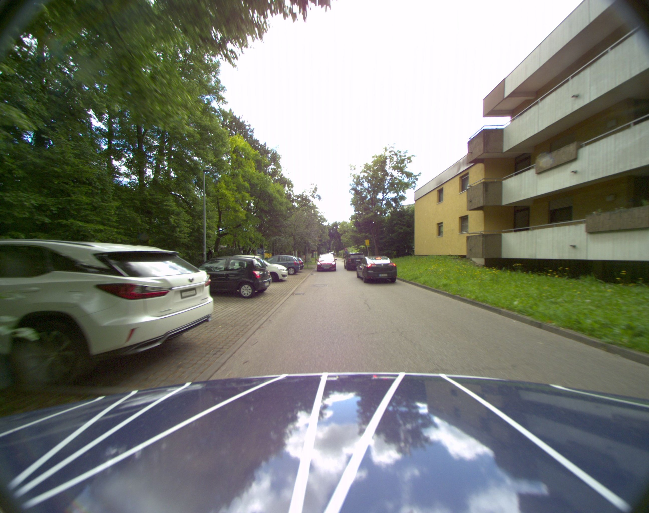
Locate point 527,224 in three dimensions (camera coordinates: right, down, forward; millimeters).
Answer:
(11519, -1958, 13017)

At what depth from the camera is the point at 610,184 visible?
8.51 m

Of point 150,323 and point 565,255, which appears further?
point 565,255

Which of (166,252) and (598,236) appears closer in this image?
(598,236)

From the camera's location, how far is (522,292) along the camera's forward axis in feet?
23.0

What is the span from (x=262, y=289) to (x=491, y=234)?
1292 cm

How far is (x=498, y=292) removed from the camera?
22.4ft

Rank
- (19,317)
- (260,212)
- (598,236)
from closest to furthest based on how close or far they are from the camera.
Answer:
1. (19,317)
2. (598,236)
3. (260,212)

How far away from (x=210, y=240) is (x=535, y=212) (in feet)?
66.6

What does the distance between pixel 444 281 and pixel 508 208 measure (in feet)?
23.4

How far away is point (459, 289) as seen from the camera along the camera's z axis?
7.87m

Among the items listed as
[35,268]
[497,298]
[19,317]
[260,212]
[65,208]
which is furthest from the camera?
[260,212]

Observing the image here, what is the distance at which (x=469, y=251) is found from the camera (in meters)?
13.0

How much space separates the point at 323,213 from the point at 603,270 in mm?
63089

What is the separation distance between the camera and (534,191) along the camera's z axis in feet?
32.8

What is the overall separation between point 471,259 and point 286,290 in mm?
10324

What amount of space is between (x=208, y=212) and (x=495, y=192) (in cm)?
1804

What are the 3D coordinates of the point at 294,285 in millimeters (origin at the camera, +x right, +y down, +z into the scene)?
(-1724, 1450, 12407)

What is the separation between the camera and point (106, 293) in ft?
8.40

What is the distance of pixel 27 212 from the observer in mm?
9586

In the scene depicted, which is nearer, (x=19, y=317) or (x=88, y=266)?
(x=19, y=317)

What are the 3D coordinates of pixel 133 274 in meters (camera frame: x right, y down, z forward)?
(-2.57, 0.20, 3.04)

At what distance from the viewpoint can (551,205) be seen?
10.7 meters
